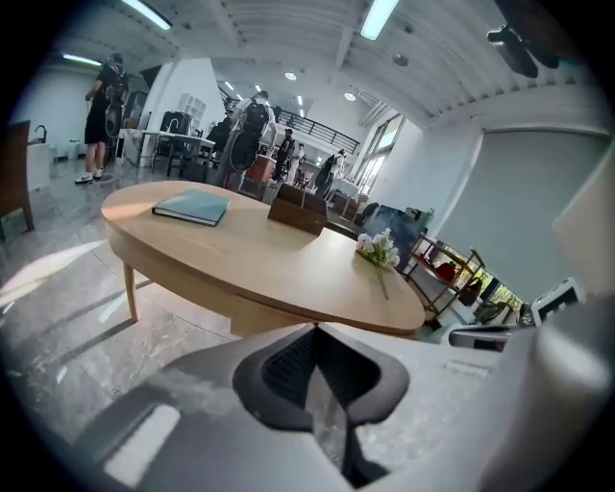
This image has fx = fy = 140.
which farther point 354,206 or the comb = Not visible
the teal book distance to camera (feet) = 0.9
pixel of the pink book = Not in view
